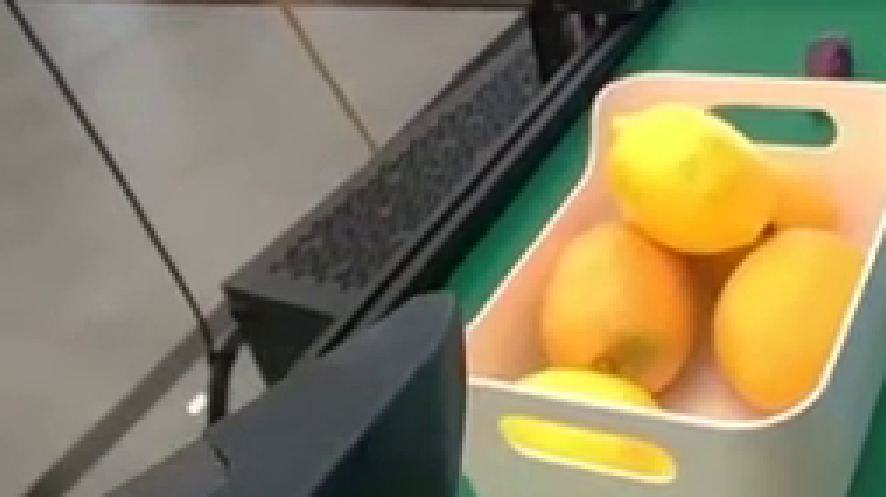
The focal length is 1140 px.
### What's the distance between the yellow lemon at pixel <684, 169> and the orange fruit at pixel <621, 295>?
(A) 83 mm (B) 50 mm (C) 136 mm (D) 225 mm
B

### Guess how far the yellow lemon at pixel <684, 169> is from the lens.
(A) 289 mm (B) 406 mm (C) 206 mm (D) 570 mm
B

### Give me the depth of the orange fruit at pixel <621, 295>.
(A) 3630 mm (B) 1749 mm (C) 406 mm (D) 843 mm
C

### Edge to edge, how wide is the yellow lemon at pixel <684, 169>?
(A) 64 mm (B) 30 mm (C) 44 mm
A

